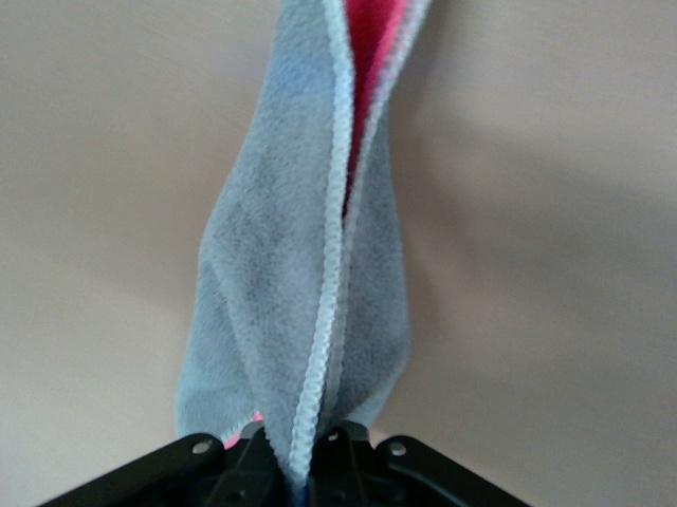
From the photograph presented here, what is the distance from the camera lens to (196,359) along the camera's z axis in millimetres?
182

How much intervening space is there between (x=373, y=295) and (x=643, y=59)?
10.6 cm

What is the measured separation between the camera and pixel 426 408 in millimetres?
182

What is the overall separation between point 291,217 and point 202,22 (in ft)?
0.254

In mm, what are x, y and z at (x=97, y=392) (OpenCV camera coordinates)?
(-147, 83, 246)

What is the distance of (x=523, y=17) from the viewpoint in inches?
4.64

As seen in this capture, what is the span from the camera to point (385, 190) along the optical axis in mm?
150

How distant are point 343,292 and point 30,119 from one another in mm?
164

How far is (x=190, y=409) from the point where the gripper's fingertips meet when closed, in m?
0.064

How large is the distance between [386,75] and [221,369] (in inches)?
5.18

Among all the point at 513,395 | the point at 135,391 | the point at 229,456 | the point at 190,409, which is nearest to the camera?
the point at 229,456

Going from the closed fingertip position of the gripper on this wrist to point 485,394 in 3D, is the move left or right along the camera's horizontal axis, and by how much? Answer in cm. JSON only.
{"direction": "right", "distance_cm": 7.1}

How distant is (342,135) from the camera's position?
5.18 inches

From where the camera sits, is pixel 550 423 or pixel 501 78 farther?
pixel 550 423

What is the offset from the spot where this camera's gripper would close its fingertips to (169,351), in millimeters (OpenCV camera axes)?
(-80, -9, 53)

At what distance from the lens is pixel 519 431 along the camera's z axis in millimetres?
173

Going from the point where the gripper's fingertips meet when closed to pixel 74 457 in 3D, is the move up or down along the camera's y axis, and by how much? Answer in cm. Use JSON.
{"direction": "down", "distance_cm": 8.0}

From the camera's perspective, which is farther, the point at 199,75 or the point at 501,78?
the point at 199,75

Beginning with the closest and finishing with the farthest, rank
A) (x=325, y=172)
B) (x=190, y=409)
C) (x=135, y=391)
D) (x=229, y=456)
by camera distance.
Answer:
(x=229, y=456) → (x=325, y=172) → (x=190, y=409) → (x=135, y=391)

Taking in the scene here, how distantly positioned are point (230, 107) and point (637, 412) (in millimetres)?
194

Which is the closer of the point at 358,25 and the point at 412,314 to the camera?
the point at 358,25

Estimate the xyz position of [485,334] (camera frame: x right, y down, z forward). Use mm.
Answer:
(56, 31, 159)

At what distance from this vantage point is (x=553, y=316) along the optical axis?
0.489 feet

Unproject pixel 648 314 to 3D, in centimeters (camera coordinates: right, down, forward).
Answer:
(10.6, 2.0, 14.0)

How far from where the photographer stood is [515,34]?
0.120 m

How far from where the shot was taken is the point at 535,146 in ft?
0.424

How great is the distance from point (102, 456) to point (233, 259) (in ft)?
0.725
